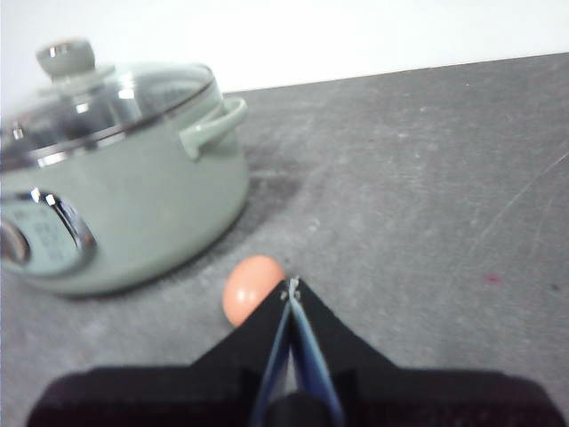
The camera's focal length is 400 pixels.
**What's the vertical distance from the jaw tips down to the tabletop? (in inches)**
Approx. 5.0 inches

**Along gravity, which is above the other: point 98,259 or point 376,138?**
Point 98,259

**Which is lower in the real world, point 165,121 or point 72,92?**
Point 165,121

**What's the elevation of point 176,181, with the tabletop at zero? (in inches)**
Approx. 3.5 inches

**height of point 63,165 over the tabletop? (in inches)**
Approx. 5.2 inches

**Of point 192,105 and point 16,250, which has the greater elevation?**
Point 192,105

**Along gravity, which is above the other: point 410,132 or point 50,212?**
Point 50,212

